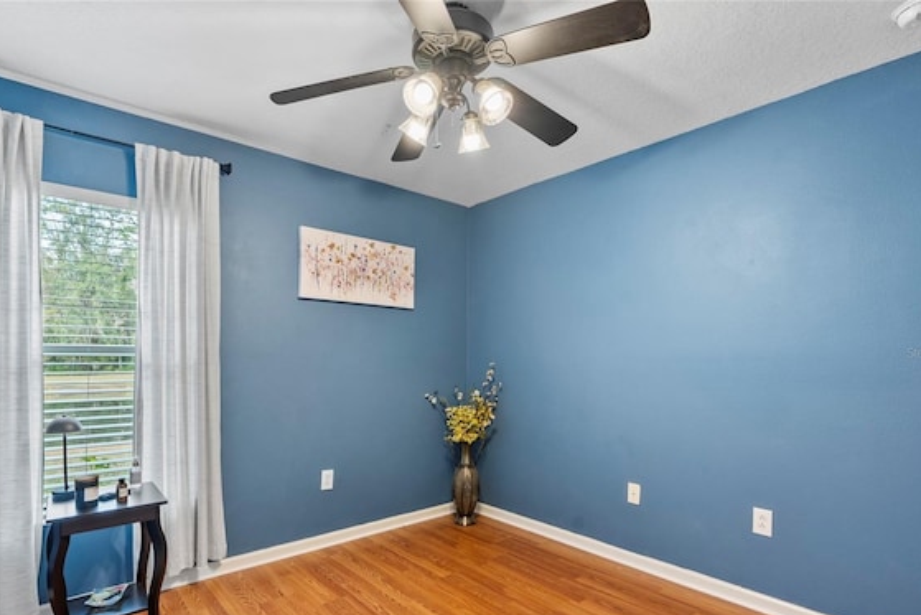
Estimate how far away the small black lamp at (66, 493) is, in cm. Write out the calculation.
Opposite edges: (63, 415), (63, 500)
Real span ≈ 34.2 cm
Apparent span = 500 − 415 = 85 px
Focal length ≈ 490 px
Distance = focal length × real span ÷ apparent span = 490 × 34.2 ÷ 85 = 197.2 cm
